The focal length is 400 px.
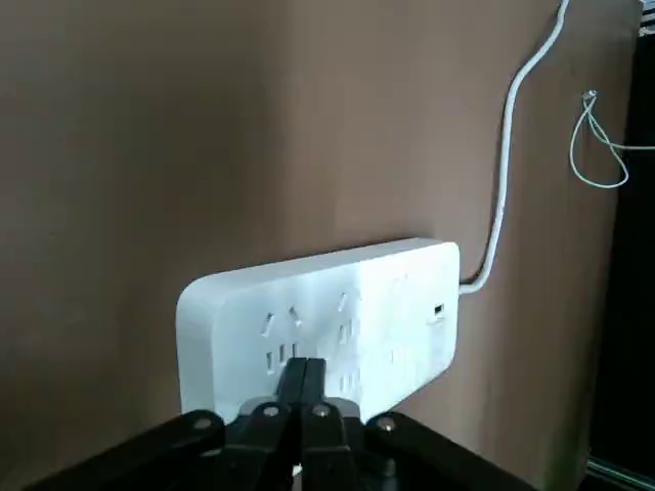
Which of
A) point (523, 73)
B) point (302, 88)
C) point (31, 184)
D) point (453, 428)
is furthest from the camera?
point (523, 73)

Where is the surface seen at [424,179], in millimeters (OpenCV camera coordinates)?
(66, -50, 275)

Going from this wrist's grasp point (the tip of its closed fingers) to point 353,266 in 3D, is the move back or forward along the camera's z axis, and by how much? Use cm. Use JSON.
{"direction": "forward", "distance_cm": 2.6}

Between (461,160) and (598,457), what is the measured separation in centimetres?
106.7

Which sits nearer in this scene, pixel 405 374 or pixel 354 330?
pixel 354 330

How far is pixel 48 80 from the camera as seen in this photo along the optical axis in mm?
113

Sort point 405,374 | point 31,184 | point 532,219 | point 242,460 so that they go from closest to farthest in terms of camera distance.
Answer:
1. point 242,460
2. point 31,184
3. point 405,374
4. point 532,219

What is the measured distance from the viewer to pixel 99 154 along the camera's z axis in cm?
12.5

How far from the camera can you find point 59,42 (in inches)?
4.51

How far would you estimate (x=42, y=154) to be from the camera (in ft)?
0.374

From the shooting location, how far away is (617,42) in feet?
2.537

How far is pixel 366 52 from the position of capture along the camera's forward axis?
21.7 centimetres

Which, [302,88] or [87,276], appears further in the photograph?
[302,88]

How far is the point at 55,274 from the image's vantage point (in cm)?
11.9

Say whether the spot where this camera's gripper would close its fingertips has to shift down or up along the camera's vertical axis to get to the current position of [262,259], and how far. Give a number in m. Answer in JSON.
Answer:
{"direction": "up", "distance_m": 0.047}

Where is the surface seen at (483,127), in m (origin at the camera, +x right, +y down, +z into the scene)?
(0.132, -0.106, 0.339)

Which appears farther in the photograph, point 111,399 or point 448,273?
point 448,273

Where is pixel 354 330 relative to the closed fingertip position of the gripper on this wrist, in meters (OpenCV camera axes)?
(0.020, -0.014, 0.029)

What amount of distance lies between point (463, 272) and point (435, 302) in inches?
4.35

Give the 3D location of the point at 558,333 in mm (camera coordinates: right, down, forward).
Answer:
(368, 133, 633)

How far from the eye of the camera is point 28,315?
0.378 feet

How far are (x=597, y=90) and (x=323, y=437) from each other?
81.2 centimetres

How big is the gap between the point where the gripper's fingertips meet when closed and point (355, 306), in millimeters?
43

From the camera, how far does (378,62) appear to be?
0.225 m

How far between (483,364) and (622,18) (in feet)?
2.641

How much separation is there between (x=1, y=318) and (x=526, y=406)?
0.588 metres

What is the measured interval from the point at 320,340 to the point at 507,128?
0.992ft
